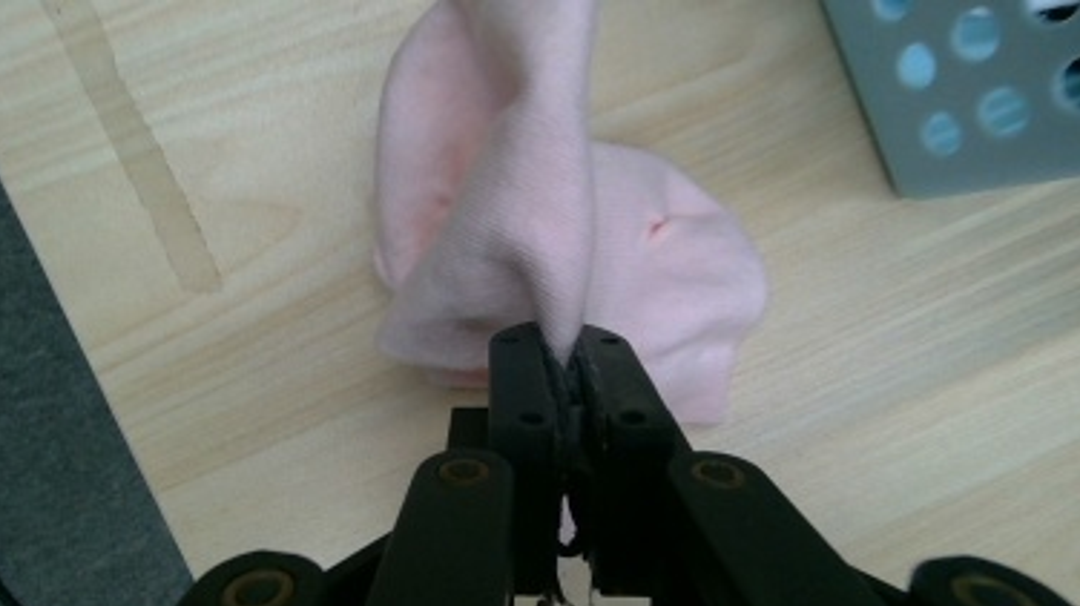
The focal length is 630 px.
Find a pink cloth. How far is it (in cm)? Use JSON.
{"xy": [547, 228], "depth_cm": 9.7}
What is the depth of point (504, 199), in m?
0.10
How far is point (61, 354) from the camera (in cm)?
75.6
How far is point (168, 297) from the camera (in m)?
0.15
